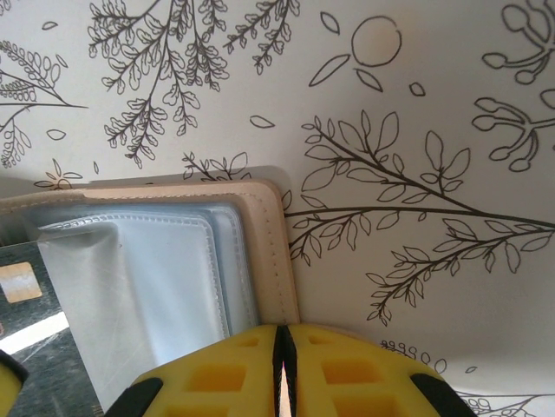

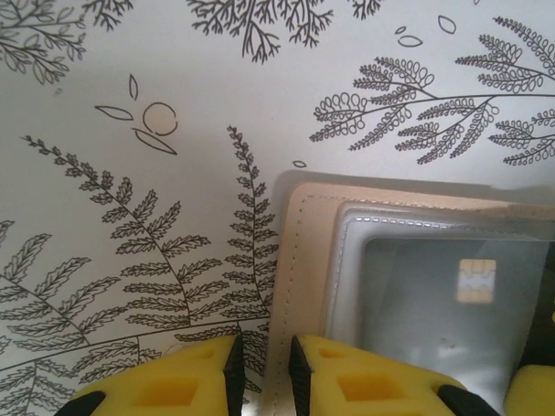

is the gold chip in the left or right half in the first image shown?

left

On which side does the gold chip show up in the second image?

right

